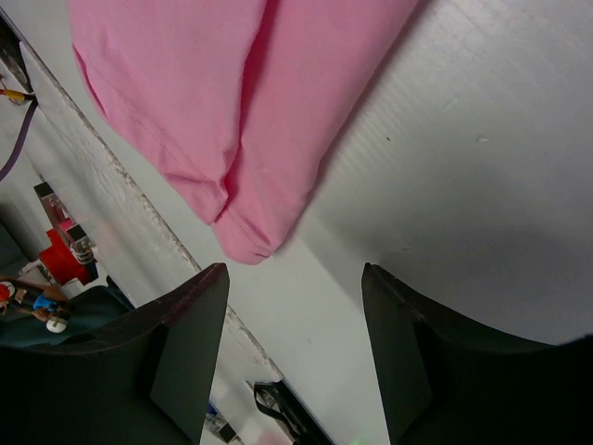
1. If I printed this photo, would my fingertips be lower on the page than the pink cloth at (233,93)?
yes
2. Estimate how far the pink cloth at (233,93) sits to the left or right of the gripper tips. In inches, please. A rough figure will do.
1 in left
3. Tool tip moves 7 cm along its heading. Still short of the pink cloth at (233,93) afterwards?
no
